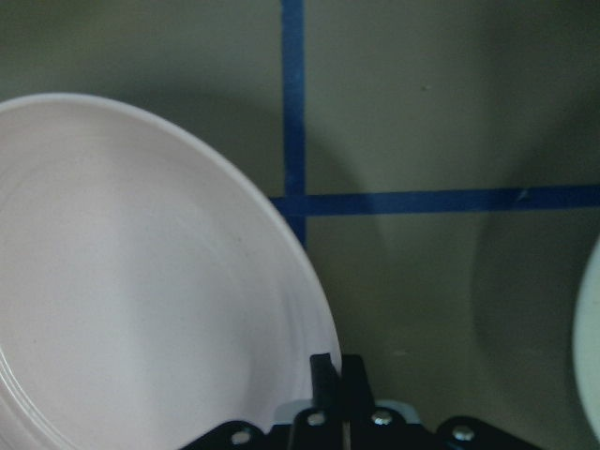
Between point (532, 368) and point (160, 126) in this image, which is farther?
point (532, 368)

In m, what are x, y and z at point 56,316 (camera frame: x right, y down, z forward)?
(-0.112, 0.042, 0.196)

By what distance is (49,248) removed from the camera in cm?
18.9

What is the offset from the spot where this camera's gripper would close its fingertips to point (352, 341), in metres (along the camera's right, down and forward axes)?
(0.011, -0.004, 0.039)

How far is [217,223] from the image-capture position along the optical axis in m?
0.175

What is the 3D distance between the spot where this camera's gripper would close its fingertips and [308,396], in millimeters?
18

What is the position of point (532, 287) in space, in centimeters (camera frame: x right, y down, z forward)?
(9.8, 2.7, 18.5)

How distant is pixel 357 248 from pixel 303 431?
0.096 meters

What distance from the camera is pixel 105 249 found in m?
0.187

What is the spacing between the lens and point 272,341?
0.179 meters

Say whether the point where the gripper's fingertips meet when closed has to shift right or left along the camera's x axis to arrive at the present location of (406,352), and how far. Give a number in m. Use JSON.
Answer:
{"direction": "right", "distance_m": 0.034}

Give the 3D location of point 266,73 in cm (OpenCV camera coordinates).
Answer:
(-1.6, -6.4, 18.4)

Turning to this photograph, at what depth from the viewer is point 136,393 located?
19.9cm

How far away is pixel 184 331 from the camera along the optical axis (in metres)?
0.188

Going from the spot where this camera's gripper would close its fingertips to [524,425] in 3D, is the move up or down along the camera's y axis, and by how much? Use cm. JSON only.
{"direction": "down", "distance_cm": 3.1}

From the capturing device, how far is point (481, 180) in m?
0.180

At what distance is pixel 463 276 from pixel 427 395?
0.057 meters

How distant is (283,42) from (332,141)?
0.149 ft

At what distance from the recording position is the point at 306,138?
187 millimetres

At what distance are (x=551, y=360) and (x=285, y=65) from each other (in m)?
0.171

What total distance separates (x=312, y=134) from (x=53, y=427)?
188 millimetres

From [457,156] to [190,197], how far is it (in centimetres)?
11.0

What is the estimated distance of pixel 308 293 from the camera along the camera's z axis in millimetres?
165

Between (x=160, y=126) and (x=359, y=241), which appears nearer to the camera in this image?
(x=160, y=126)
